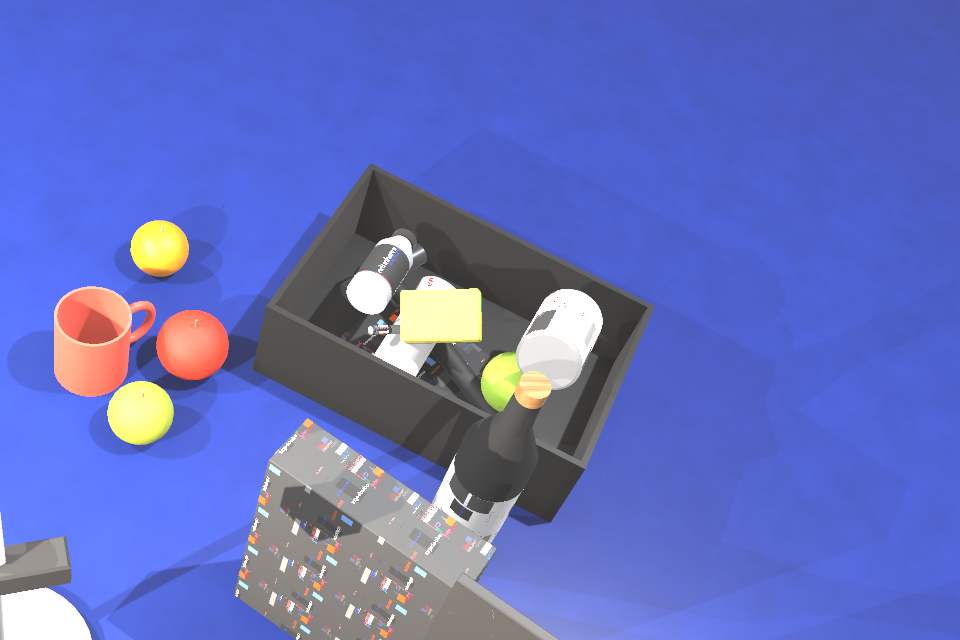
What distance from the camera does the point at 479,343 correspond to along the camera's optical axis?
1531 millimetres

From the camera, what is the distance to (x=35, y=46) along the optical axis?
1636mm

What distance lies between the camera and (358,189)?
1470 millimetres

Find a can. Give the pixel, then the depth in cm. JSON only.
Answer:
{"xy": [560, 337], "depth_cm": 133.3}

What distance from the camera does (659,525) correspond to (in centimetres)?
144.4

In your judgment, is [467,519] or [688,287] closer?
[467,519]

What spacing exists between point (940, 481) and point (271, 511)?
91.6 centimetres

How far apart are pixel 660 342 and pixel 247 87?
65.1cm

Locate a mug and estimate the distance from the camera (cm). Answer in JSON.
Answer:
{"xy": [95, 326], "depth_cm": 137.2}

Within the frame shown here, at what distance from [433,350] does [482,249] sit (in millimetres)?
147

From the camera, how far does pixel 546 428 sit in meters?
1.48

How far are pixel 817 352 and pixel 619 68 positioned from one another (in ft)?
1.82

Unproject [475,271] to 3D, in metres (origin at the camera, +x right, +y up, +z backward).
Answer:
(-0.006, 0.060, -1.550)

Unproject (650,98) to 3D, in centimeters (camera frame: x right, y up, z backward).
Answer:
(26.0, 33.8, -190.9)

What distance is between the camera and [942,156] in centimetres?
201.8

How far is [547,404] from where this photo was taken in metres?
1.50

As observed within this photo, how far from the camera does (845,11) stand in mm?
2199

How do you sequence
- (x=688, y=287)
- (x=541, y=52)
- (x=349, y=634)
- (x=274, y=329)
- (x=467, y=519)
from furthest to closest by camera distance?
(x=541, y=52)
(x=688, y=287)
(x=274, y=329)
(x=467, y=519)
(x=349, y=634)

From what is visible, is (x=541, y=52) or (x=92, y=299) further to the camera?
(x=541, y=52)
